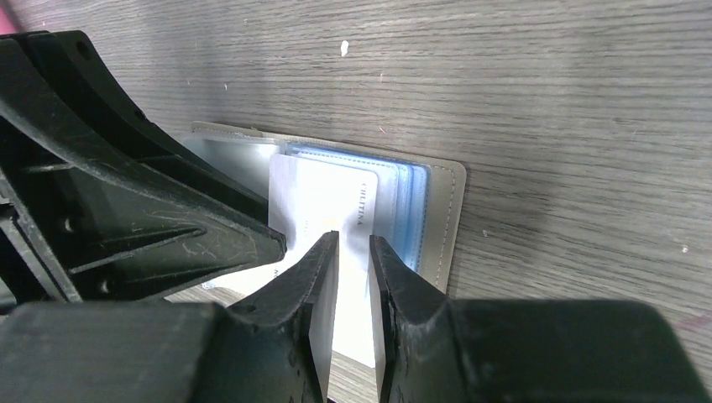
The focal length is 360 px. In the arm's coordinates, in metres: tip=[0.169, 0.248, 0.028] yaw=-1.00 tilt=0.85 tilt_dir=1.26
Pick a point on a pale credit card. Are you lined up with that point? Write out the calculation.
Pale credit card: pixel (322, 193)
Going straight down, the gripper lands at: (363, 237)
Gap right in the image ≈ -0.020 m
Gap up in the image ≈ 0.017 m
Image right, in the arm's axes = (cos(yaw), sin(yaw)) = (cos(-1.00), sin(-1.00)) = (0.540, -0.841)
Image up, in the arm's axes = (-sin(yaw), cos(yaw)) = (0.841, 0.540)
Move = gap right * image right + gap up * image up = -0.020 * (0.540, -0.841) + 0.017 * (0.841, 0.540) = (0.003, 0.026) m
New position = tip + move = (0.169, 0.248) + (0.003, 0.026) = (0.172, 0.274) m
Length of the move = sqrt(0.003^2 + 0.026^2) = 0.026 m
Lined up (within 0.02 m)? 0.026 >= 0.02, so no
